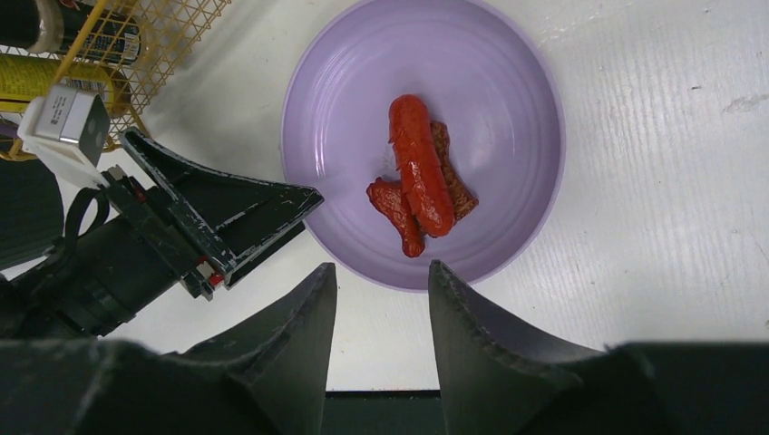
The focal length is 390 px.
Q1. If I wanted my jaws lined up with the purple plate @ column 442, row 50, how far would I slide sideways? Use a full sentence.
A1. The horizontal offset in the image from the tool tip to the purple plate @ column 442, row 50 is 4.2 cm right.

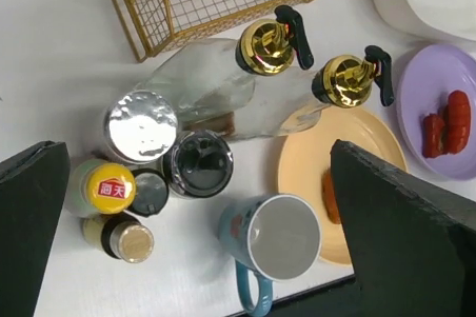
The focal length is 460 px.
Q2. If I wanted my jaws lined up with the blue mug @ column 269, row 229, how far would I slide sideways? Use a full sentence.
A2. The horizontal offset in the image from the tool tip to the blue mug @ column 269, row 229 is 6.6 cm right.

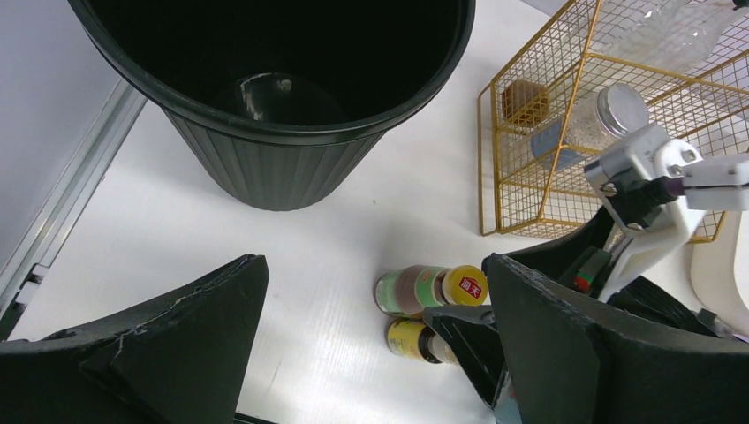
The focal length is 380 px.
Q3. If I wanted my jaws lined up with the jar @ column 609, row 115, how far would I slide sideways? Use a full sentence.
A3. The horizontal offset in the image from the tool tip to the jar @ column 609, row 115 is 22.7 cm right.

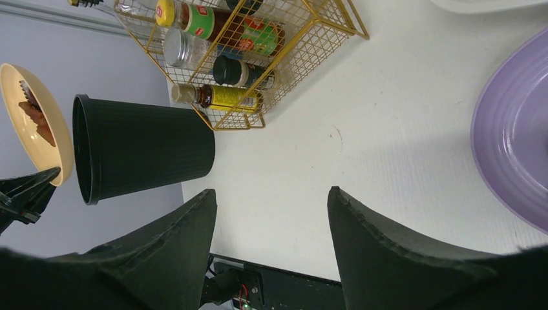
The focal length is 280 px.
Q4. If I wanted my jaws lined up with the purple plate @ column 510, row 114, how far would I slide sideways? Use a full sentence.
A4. The horizontal offset in the image from the tool tip to the purple plate @ column 510, row 114 is 22.7 cm right.

